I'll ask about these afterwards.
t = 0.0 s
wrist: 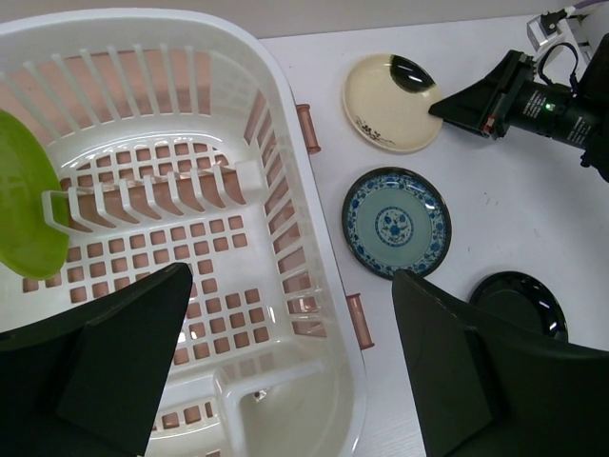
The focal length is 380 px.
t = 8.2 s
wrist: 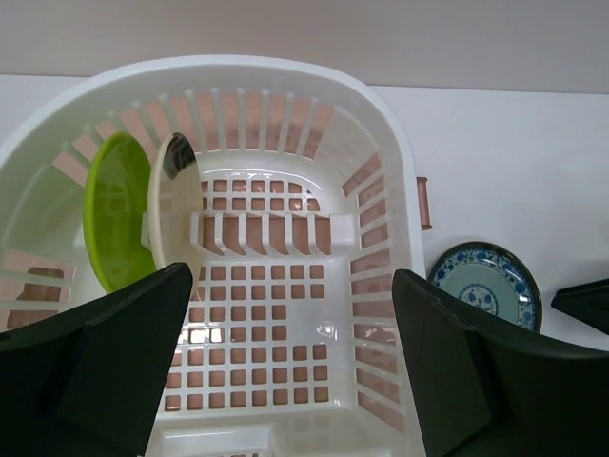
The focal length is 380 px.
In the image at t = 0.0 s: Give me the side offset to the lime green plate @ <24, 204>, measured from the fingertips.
Left 246 millimeters

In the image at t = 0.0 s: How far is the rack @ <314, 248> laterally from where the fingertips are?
Right 13 millimeters

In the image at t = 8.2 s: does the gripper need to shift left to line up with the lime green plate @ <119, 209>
Yes

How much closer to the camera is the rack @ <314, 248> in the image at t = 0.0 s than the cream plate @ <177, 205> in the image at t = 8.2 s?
49 millimeters

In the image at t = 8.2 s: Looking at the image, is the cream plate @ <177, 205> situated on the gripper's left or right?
Left

